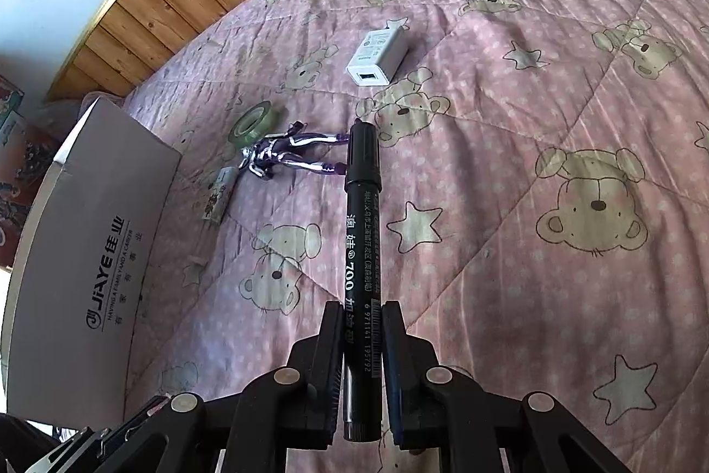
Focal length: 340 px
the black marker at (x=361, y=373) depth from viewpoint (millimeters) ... 107
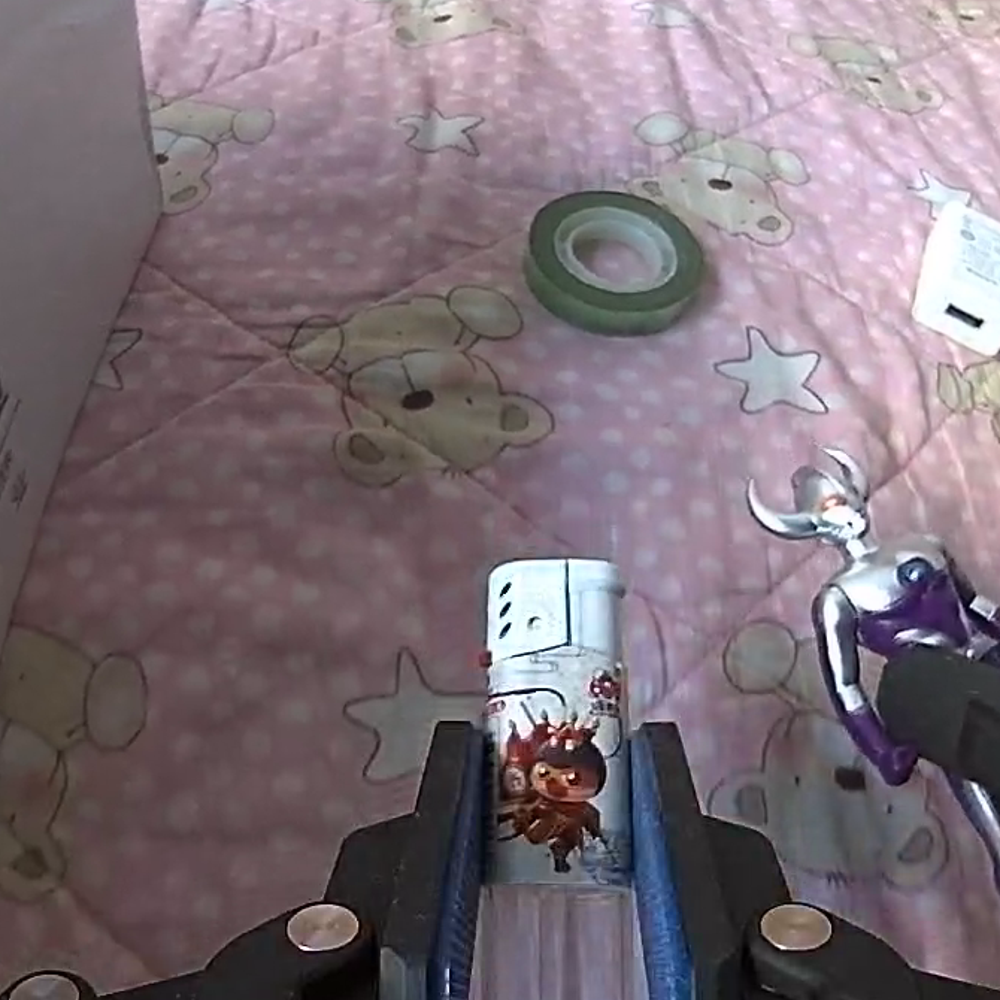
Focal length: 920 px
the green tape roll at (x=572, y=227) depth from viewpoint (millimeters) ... 242
